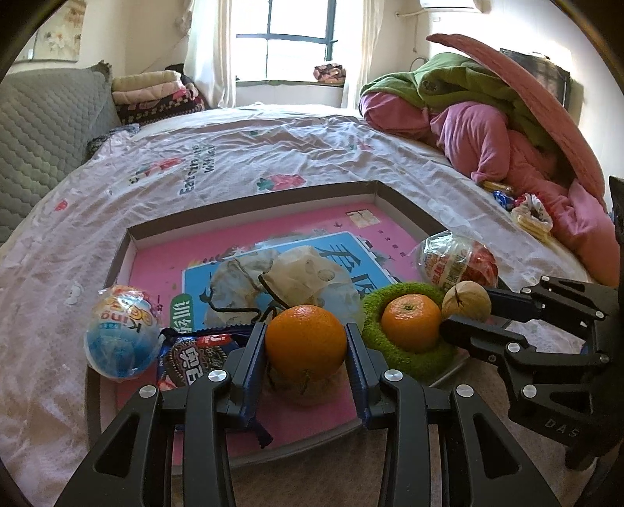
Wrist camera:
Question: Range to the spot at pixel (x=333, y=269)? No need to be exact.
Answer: 0.14 m

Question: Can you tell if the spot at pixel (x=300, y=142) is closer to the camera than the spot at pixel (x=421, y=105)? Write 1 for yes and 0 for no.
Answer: 1

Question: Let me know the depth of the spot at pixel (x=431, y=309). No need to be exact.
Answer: 0.13 m

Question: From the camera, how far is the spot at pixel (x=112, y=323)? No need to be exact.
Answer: 0.10 m

